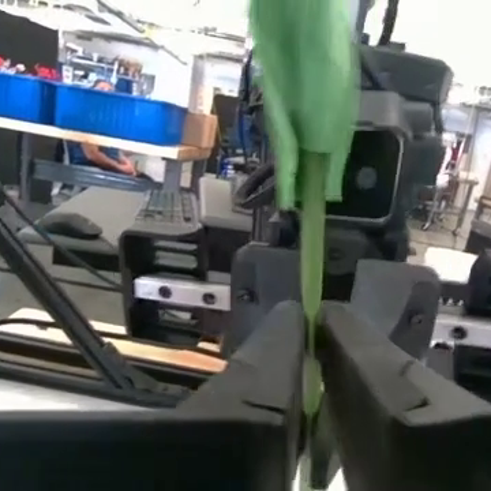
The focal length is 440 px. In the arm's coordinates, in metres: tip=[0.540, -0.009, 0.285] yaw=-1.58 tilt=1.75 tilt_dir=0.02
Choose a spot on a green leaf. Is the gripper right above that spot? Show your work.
Green leaf: pixel (303, 94)
Where the gripper would land: (313, 321)
Offset right in the image ≈ -0.013 m
Offset up in the image ≈ -0.008 m, ignoring height (the point only appears above the landing spot because of the viewpoint)
Image right, in the arm's axes = (cos(yaw), sin(yaw)) = (cos(-1.58), sin(-1.58)) = (-0.009, -1.000)
Image up, in the arm's axes = (-sin(yaw), cos(yaw)) = (1.000, -0.009)
Move = offset right * image right + offset up * image up = -0.013 * (-0.009, -1.000) + (-0.008) * (1.000, -0.009) = (-0.008, 0.013) m
Target = tip + move = (0.540, -0.009) + (-0.008, 0.013) = (0.532, 0.004) m
Distance to move = sqrt((-0.008)^2 + 0.013^2) = 0.015 m
Lined up (within 0.02 m)? 0.015 < 0.02, so yes
